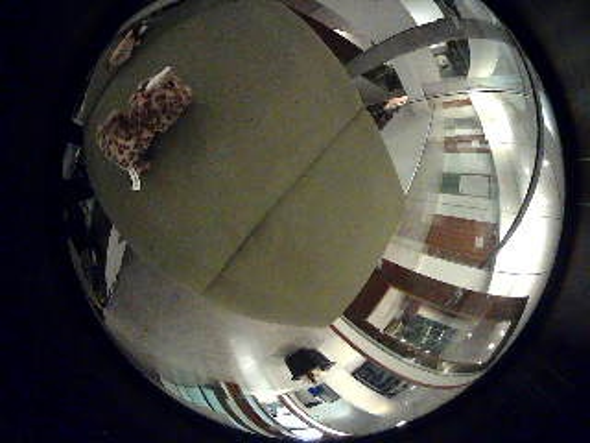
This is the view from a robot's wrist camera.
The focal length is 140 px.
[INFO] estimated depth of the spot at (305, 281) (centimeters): 34.3
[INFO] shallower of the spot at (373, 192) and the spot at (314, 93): spot at (314, 93)
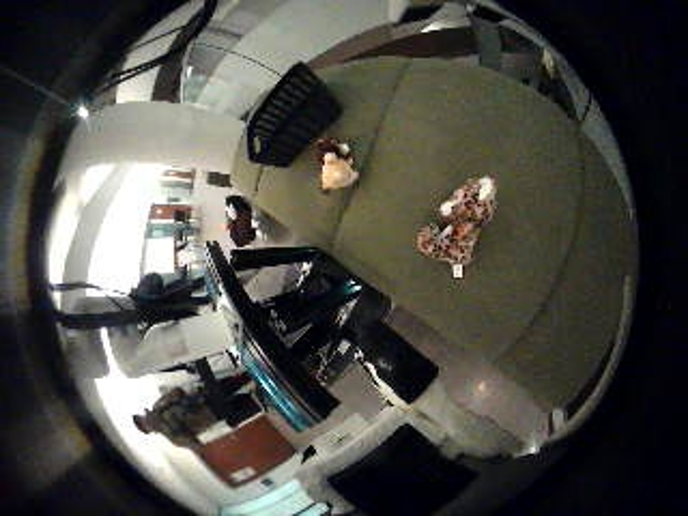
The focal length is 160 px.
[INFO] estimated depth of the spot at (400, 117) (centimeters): 33.2
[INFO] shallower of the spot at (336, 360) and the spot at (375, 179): spot at (375, 179)
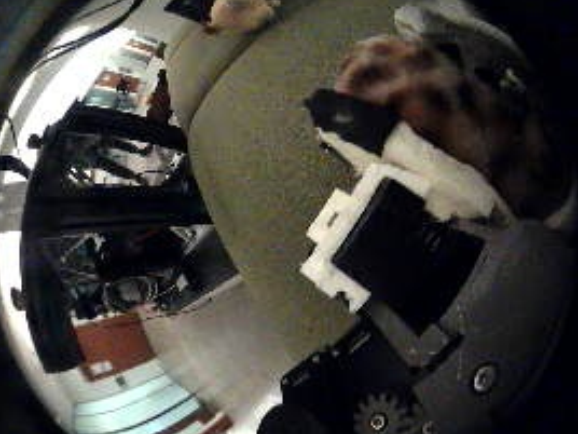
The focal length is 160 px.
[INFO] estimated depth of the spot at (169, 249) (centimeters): 43.5
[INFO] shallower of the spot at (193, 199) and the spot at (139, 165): spot at (193, 199)
